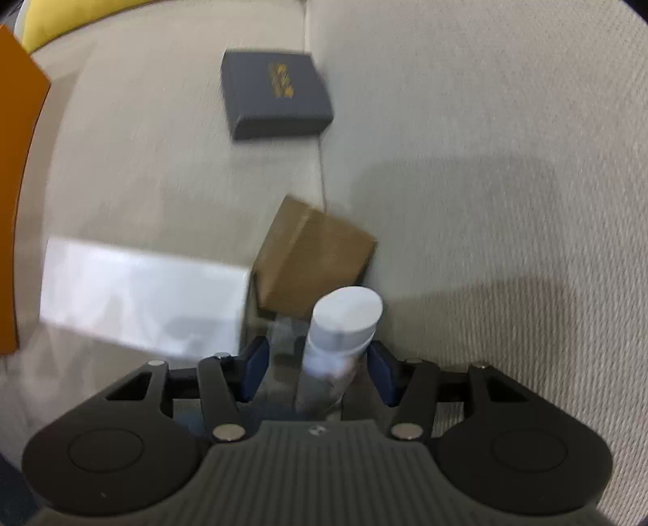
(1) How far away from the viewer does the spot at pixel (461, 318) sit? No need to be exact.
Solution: It's 11 cm away.
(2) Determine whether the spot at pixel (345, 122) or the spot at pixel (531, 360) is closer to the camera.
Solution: The spot at pixel (531, 360) sits closer.
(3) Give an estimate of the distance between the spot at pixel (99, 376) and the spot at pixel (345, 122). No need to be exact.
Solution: That's roughly 25 cm.
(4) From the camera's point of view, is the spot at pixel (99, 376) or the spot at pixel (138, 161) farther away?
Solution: The more distant is the spot at pixel (138, 161).
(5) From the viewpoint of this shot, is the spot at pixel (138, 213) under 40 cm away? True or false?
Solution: true
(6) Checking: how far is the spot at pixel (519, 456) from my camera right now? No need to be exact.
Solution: It's roughly 4 cm from the lens.
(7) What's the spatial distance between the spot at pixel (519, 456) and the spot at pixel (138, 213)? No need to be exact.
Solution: Somewhere around 24 cm.
